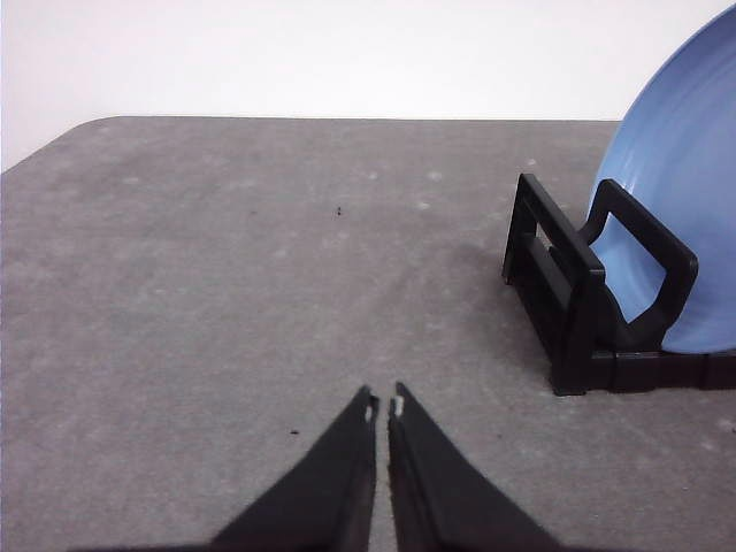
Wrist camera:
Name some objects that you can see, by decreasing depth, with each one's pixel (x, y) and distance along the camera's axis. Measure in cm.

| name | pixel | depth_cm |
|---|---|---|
| blue plate | [673, 150] | 34.4 |
| black dish rack | [558, 280] | 30.3 |

